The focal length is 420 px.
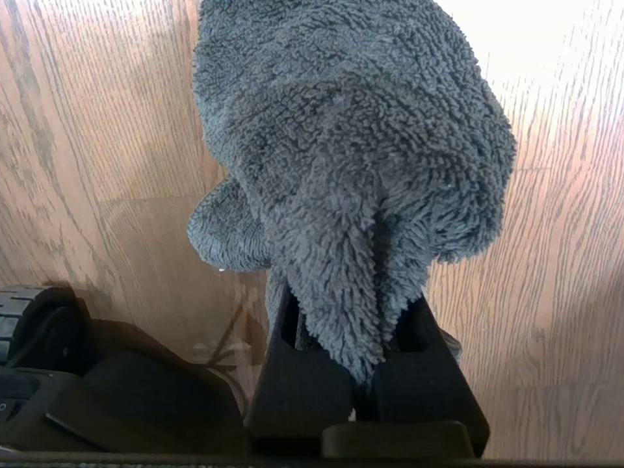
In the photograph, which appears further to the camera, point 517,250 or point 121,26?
point 517,250

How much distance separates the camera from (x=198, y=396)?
0.515 metres

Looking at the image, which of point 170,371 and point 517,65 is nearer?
point 517,65

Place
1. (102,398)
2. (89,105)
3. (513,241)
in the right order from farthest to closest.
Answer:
(513,241)
(89,105)
(102,398)

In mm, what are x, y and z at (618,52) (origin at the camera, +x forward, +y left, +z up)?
(409, -301, 178)

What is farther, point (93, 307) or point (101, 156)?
point (93, 307)

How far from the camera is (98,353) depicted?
22.25 inches

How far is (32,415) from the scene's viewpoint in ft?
1.058

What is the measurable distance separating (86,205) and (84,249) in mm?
58

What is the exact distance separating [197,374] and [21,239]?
0.279 metres

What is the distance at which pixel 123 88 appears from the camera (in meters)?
0.426

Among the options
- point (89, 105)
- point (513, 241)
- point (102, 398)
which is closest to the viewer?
point (102, 398)

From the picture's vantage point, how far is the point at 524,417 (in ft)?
1.994

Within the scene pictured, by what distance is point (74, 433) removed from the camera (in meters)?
0.329

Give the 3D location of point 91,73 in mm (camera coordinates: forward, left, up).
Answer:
(421, 225, 164)

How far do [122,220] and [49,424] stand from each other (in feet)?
0.770

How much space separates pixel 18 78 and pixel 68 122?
61 mm

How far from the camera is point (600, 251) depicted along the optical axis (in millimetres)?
498

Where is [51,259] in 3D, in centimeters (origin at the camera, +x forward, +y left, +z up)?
(51.1, 32.3, -3.1)

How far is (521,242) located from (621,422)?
0.360 metres

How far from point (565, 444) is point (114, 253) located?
27.63 inches

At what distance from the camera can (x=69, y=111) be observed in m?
0.436

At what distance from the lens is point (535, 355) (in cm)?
56.1
